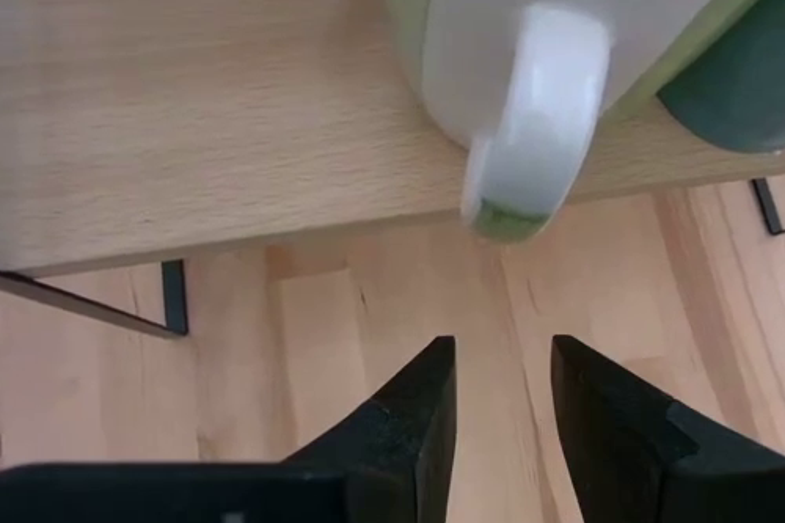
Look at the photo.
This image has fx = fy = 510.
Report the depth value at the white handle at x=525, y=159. 8.4 centimeters
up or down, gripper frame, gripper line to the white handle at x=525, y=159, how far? 4.3 centimeters up
